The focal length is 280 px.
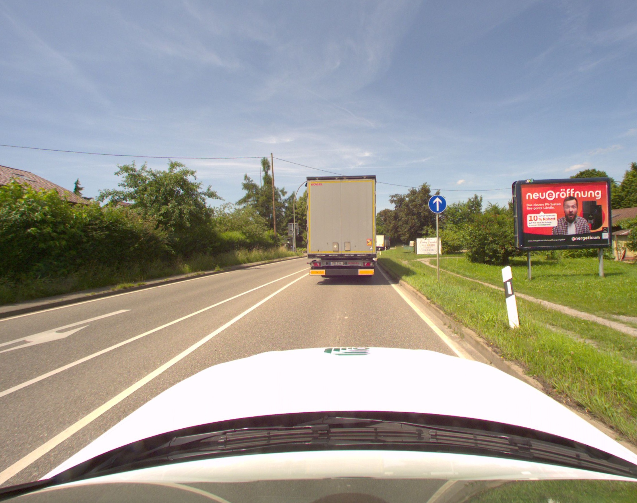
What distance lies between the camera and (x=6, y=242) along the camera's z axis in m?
8.45

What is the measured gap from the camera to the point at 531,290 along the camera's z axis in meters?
8.98

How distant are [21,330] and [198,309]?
116 inches

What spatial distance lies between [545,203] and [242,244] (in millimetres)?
20496

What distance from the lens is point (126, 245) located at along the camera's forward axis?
1237 cm

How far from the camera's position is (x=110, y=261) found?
38.6 ft

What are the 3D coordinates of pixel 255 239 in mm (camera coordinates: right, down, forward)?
(-5822, -1114, 26796)

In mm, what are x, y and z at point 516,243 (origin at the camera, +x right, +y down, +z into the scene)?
(8224, -339, 10859)

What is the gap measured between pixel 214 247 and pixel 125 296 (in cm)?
1041

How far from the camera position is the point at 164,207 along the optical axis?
15.0 m

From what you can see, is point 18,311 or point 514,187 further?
point 514,187

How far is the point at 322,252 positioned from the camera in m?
10.3

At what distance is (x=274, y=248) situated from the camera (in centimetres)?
3007

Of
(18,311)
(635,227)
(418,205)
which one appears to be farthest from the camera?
(418,205)

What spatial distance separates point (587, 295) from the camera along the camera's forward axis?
7.66m

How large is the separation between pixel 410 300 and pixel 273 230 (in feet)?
95.2

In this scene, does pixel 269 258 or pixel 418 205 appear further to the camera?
pixel 418 205

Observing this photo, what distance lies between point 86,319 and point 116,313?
1.69ft

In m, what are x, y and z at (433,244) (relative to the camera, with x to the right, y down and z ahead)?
(12.32, -0.78, 28.60)

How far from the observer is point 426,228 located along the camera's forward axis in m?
32.1

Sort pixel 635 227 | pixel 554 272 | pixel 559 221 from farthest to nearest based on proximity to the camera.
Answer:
pixel 635 227
pixel 554 272
pixel 559 221

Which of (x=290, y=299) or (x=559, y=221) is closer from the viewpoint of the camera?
(x=290, y=299)

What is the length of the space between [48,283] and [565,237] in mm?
18439
